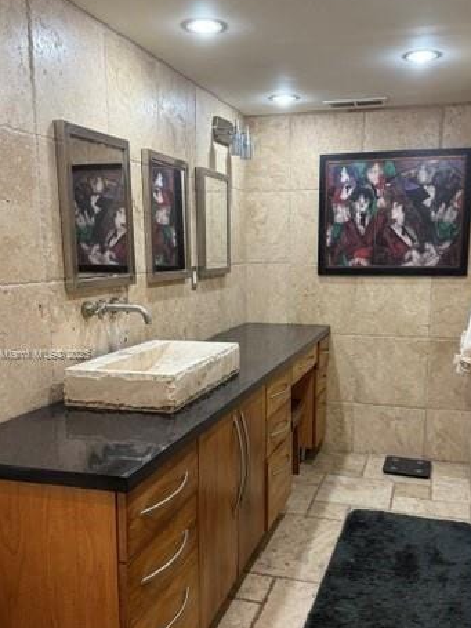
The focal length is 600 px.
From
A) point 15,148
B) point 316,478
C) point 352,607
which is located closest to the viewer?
point 15,148

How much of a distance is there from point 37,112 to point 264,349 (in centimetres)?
163

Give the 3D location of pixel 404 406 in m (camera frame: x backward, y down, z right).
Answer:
(-4.05, 0.64, 1.17)

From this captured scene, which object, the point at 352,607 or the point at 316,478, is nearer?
the point at 352,607

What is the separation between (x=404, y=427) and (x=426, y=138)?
1912 mm

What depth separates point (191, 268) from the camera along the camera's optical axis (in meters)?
3.32

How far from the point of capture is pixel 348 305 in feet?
13.4

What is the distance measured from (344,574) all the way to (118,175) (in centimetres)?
203

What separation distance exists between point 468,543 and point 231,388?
5.25 feet

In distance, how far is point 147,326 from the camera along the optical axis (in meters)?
2.81

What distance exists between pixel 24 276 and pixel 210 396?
0.77 m

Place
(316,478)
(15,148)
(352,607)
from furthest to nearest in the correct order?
(316,478), (352,607), (15,148)

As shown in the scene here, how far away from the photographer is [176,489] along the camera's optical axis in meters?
1.76

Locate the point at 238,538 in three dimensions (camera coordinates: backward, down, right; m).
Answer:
(-2.39, 0.92, 0.01)

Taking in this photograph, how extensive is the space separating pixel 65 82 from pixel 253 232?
2.17 metres

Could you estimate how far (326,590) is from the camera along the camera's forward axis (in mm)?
2539

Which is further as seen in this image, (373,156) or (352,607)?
(373,156)

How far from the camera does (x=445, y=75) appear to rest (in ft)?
10.3

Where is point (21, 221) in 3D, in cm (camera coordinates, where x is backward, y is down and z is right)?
(-201, -30, -70)

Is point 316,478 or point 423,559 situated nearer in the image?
point 423,559

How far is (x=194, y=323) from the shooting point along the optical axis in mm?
3383

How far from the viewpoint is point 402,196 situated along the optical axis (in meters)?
3.86

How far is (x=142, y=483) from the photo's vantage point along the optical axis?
1.55 metres
